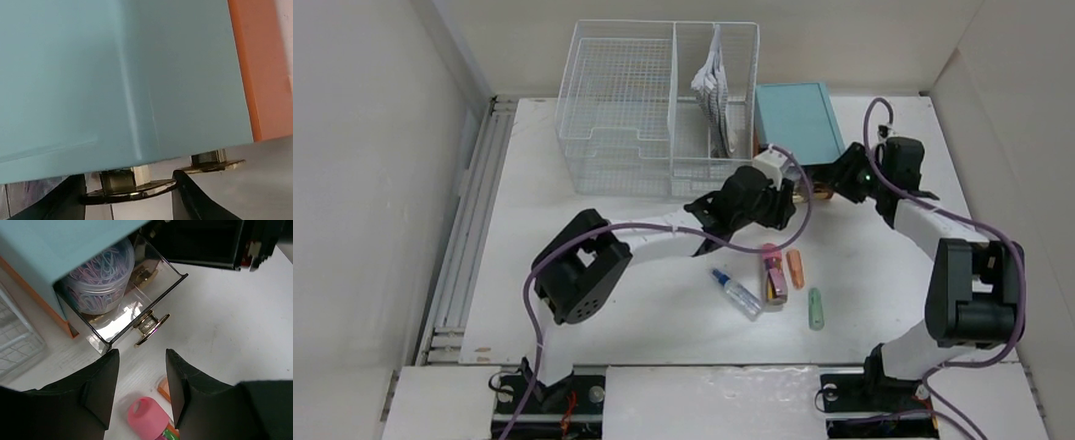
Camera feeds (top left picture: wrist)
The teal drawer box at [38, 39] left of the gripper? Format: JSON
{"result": true}
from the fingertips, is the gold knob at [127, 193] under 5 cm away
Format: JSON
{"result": true}
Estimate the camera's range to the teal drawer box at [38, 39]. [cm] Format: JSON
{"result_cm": 10.7}
